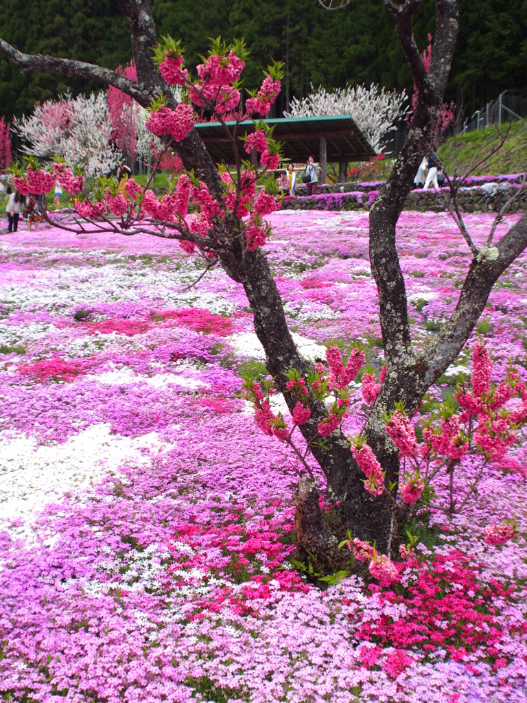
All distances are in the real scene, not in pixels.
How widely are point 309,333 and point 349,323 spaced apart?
101 cm

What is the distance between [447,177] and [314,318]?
790 centimetres

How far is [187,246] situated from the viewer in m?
5.34

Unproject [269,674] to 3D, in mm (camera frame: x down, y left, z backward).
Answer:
(2359, -43, -4023)

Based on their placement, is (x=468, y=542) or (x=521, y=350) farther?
(x=521, y=350)

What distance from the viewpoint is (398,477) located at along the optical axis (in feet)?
16.9

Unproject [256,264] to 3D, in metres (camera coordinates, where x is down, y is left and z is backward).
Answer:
(-0.79, 0.07, -5.04)

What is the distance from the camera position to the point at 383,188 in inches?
203

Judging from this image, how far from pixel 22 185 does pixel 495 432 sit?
4199 millimetres

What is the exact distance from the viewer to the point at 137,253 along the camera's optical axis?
1936cm

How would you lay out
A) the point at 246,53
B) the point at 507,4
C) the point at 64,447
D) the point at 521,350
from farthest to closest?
the point at 507,4
the point at 521,350
the point at 64,447
the point at 246,53

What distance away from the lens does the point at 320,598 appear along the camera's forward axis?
4.64m

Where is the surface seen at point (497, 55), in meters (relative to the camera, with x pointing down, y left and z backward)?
(-20.69, -16.33, -38.47)

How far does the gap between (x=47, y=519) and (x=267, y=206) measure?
12.5ft

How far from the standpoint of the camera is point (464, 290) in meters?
4.96

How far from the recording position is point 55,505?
5.87m

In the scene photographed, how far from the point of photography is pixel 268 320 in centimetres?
513

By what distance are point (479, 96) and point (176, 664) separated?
2013 inches

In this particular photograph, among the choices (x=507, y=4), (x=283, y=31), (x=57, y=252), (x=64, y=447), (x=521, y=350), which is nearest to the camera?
(x=64, y=447)

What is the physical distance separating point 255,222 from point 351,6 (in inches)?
2176

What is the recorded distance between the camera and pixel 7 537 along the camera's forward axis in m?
5.32

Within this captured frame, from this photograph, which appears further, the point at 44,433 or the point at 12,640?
the point at 44,433

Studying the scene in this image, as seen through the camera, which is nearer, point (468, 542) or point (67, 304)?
point (468, 542)
